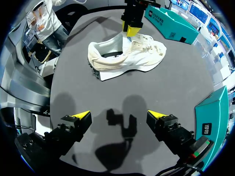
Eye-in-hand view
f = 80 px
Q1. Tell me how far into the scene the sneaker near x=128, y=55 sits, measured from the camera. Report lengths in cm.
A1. About 19.0 centimeters.

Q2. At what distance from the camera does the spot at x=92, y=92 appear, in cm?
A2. About 24.5 centimeters.

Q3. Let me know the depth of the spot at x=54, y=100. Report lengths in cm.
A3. About 23.3 centimeters.

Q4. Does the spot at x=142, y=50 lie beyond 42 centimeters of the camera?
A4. No.

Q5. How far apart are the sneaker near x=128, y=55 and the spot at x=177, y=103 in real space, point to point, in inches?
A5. About 9.5 inches.

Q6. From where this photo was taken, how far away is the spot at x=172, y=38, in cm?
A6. About 32.4 centimeters.

